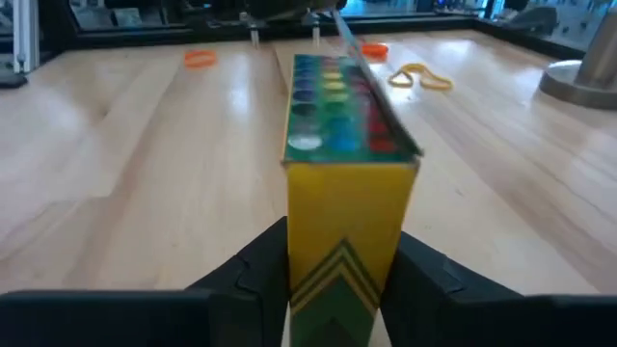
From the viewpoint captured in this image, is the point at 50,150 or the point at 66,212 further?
the point at 50,150

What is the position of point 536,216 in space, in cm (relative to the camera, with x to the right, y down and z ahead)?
(13.3, 2.3, 17.8)

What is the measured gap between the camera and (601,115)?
0.290 meters

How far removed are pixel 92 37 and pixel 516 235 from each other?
62.7 centimetres

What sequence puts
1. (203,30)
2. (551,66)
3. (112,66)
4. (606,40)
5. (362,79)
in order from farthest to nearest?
(203,30) > (112,66) > (551,66) > (606,40) > (362,79)

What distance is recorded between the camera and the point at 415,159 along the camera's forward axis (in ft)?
0.201

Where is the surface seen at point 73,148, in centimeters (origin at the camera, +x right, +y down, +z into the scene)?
(-18.8, -2.2, 25.0)

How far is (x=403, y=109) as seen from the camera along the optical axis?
30.5 cm

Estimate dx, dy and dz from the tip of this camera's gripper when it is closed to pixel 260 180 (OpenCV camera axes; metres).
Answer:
(-0.041, -0.015, 0.101)

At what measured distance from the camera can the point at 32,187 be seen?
20.9 cm

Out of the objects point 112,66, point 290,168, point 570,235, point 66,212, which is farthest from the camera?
point 112,66

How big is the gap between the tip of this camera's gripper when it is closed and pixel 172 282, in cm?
8.6

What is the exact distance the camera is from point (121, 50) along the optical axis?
50.0cm

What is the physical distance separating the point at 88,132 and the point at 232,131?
0.129 metres

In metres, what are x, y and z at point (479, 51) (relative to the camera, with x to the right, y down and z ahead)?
(0.266, -0.190, 0.471)

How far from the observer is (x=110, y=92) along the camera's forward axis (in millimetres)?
352

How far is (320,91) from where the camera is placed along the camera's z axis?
0.088 m

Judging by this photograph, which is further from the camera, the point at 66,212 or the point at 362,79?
the point at 66,212

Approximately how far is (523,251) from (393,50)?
39.7 centimetres

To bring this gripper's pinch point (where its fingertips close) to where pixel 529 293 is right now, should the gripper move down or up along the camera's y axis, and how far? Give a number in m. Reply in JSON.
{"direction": "down", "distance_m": 0.034}

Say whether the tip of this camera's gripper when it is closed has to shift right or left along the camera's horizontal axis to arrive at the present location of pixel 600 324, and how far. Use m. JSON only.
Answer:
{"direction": "right", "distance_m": 0.021}

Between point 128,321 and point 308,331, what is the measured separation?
0.230 ft

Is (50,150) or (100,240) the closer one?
(100,240)

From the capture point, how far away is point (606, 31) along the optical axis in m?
0.296

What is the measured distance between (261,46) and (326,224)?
1.628 feet

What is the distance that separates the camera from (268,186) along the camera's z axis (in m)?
0.205

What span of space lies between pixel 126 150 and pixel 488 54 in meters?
0.489
